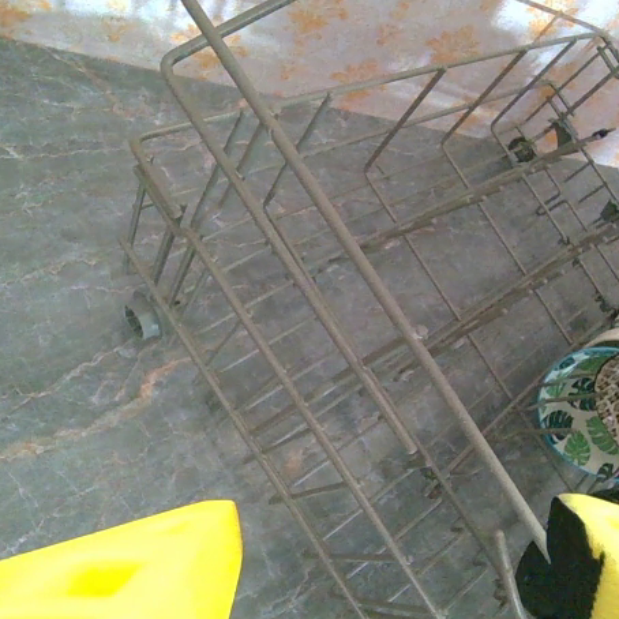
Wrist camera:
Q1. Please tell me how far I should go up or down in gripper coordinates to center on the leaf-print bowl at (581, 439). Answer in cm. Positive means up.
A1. -24

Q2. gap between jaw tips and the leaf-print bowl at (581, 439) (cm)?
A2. 45

